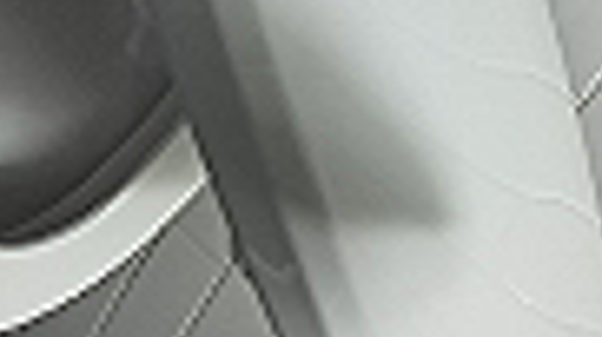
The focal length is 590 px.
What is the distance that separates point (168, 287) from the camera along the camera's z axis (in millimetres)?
608

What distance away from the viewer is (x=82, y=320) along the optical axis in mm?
663

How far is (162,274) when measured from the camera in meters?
0.61

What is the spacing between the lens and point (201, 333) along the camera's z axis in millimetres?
595

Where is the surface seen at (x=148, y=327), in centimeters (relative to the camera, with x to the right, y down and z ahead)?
(-14.7, 15.7, 62.1)

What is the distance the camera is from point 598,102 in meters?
0.43

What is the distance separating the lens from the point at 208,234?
0.58 metres

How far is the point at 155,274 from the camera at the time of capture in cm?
61.3

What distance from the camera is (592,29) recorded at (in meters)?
0.43

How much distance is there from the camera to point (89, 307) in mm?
658
